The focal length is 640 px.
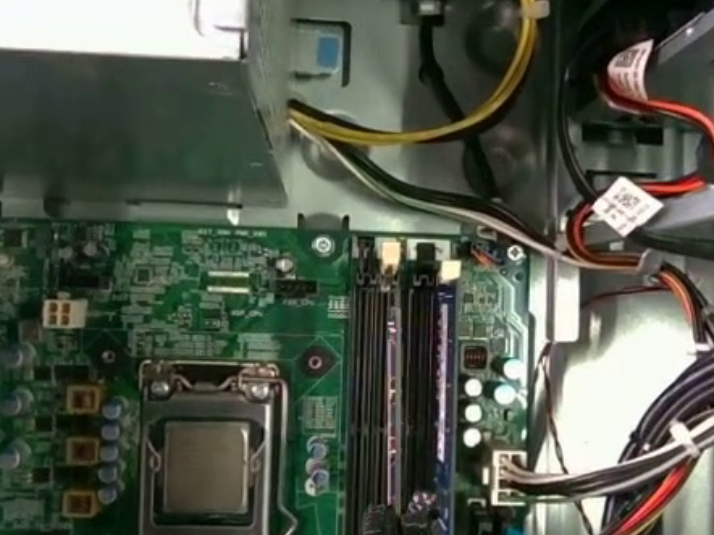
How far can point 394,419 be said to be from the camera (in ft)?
0.759

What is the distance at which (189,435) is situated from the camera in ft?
0.743

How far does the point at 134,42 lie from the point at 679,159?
227 mm

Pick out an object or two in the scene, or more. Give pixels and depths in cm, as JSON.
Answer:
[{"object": "motherboard", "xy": [233, 290], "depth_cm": 23.7}]

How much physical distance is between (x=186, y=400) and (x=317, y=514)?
0.064 m

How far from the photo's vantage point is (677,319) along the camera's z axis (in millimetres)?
262

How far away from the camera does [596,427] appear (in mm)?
257

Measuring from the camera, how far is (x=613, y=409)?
0.847ft

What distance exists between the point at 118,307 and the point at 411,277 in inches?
4.24

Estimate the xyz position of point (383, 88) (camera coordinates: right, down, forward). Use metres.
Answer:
(0.011, -0.071, 0.256)

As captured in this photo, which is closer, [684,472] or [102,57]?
[102,57]

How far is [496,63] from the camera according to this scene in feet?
0.852

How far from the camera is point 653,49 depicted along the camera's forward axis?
0.619 ft

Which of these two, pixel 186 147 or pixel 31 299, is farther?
pixel 31 299

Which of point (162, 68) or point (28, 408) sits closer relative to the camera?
point (162, 68)

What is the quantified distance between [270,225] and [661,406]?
0.492 feet

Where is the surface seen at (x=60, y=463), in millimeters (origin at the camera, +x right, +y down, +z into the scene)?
(-107, 71, 229)

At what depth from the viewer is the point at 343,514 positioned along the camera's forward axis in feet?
0.768
